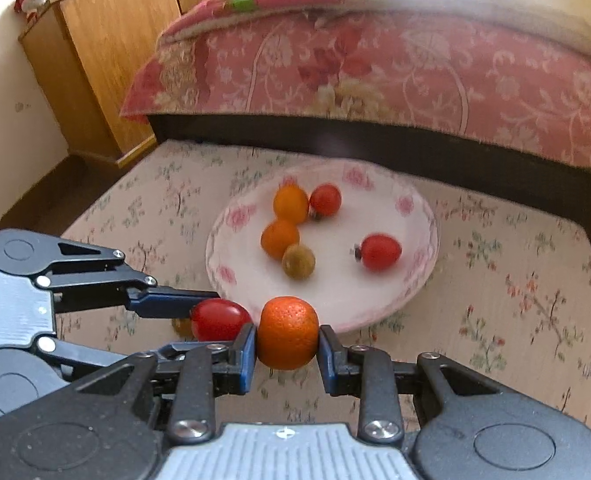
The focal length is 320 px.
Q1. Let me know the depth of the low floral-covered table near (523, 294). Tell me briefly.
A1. About 20.7 centimetres from the camera.

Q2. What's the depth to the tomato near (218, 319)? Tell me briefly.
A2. About 16.8 centimetres.

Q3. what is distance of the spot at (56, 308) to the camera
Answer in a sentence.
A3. I'd say 12.7 centimetres.

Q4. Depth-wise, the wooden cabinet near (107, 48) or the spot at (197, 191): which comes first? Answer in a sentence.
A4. It looks like the spot at (197, 191) is nearer.

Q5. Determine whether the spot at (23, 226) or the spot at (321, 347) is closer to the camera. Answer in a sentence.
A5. The closer one is the spot at (321, 347).

